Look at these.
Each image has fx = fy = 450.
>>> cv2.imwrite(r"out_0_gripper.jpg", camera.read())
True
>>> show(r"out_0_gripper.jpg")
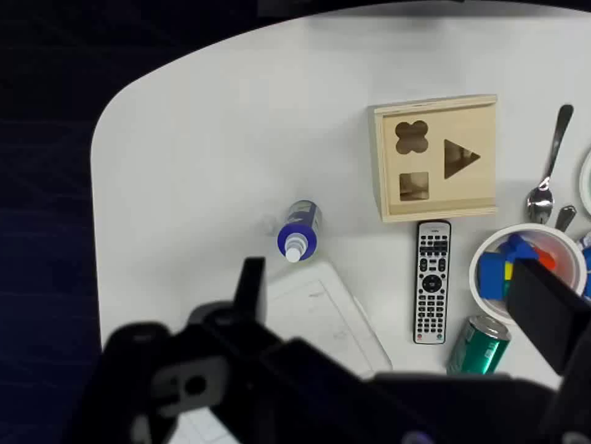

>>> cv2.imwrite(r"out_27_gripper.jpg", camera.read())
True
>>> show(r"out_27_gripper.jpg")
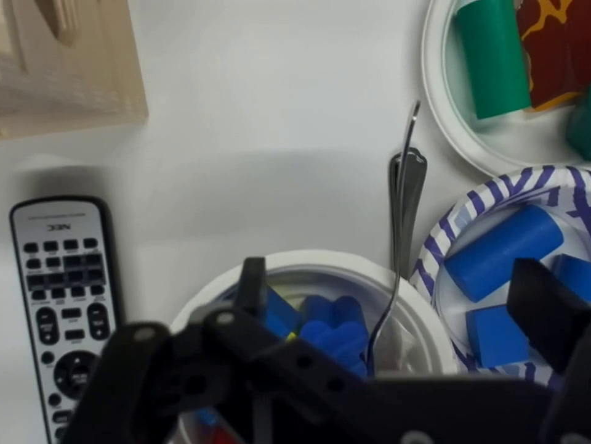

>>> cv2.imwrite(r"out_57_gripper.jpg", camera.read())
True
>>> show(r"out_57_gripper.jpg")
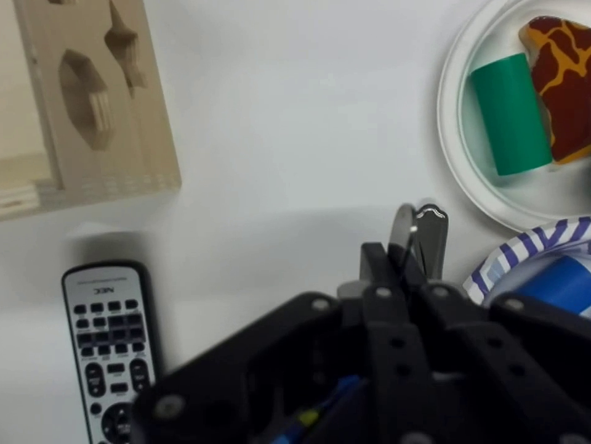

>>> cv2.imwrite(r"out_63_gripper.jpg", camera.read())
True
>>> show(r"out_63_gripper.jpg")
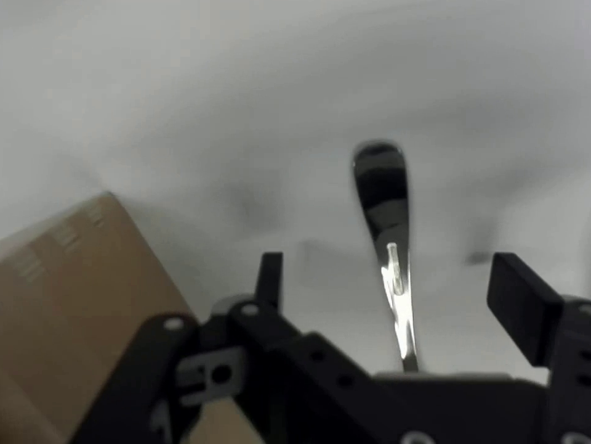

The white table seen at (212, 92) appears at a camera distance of 161 millimeters.
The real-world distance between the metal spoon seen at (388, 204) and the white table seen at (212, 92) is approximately 76 millimeters.
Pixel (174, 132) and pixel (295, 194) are 51 millimeters apart.
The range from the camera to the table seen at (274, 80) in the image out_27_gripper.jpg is 258 millimeters.
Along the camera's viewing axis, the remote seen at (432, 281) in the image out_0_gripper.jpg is 691 millimeters out.
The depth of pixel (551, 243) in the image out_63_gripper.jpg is 170 millimeters.
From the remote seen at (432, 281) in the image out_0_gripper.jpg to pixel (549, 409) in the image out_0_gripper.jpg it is 640 millimeters.
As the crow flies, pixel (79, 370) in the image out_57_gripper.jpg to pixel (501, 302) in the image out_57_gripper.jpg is 242 millimeters.
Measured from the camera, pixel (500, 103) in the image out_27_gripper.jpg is 241 millimeters away.
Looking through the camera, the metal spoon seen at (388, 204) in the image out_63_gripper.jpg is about 170 millimeters away.
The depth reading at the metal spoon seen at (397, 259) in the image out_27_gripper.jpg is 268 millimeters.
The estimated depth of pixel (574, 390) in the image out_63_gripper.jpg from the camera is 81 millimeters.
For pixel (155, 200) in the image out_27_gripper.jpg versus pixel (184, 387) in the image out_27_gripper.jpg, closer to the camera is pixel (184, 387) in the image out_27_gripper.jpg.
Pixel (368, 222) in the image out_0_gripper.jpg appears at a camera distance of 705 millimeters.
